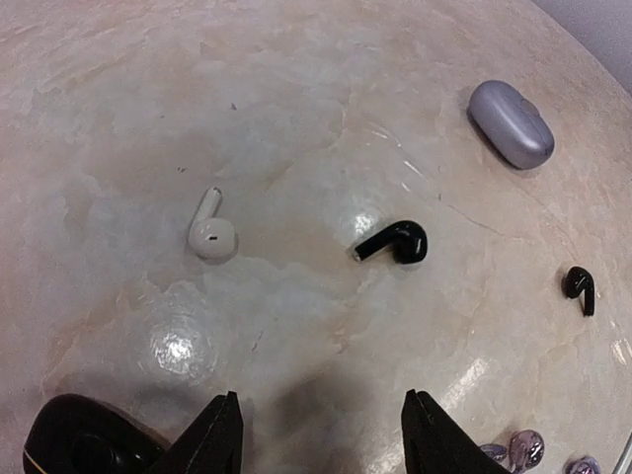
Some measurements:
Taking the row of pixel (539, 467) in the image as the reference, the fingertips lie above it.
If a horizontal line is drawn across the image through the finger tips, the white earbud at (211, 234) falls above it.
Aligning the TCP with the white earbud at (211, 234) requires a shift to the left.
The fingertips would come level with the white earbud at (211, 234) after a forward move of 51 millimetres.
